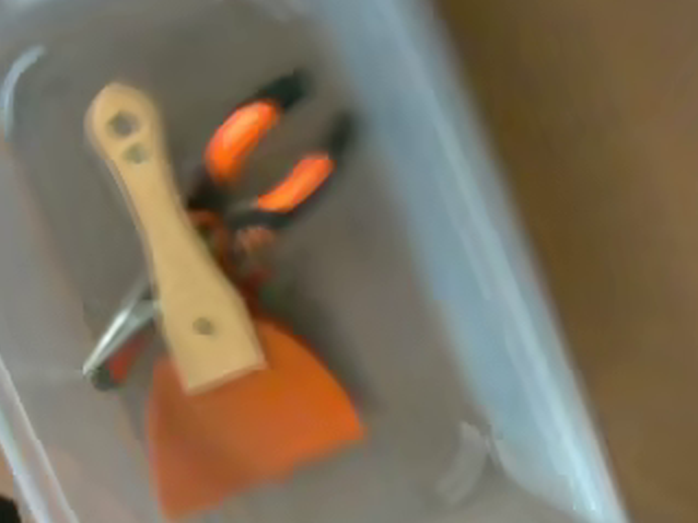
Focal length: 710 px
depth to the container at pixel (528, 349): 37.3 centimetres
the scraper at pixel (171, 241) / the container at pixel (528, 349) distance: 19.1 centimetres
the point at (200, 500) camera range: 33.6 centimetres
the point at (62, 410)–the pliers at pixel (241, 141) distance: 15.6 centimetres
the point at (594, 156) camera depth: 38.1 centimetres
camera range to the pliers at pixel (241, 141): 35.0 centimetres
